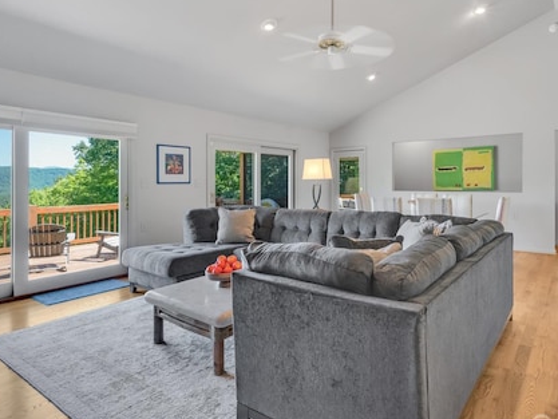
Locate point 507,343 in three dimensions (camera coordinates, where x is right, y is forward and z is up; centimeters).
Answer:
(164, 264, -95)

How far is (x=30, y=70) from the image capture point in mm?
3839

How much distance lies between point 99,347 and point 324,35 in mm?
2699

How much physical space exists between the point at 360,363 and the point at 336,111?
243 inches

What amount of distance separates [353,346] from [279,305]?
362mm

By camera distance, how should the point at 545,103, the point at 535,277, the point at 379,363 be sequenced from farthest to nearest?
the point at 545,103 → the point at 535,277 → the point at 379,363

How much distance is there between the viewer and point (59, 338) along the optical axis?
9.62 feet

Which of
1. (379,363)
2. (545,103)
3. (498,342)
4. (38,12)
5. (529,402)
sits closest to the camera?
(379,363)

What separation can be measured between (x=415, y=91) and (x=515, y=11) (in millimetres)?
2026

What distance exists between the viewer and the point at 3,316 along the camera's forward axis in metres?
3.50

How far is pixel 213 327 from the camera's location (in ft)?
7.54

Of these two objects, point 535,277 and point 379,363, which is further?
point 535,277

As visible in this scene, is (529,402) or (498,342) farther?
(498,342)

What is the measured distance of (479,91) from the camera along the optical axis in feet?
19.6

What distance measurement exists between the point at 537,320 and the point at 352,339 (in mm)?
2523

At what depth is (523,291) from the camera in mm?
3849

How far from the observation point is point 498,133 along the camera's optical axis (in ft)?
19.3

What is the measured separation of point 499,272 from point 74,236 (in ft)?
14.2

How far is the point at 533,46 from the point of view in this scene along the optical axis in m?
5.43

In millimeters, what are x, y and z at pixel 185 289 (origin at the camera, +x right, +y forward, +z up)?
(-665, 2780, -568)

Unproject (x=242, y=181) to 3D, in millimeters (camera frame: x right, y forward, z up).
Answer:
(-607, 6476, 505)

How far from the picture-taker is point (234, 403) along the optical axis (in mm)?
2053
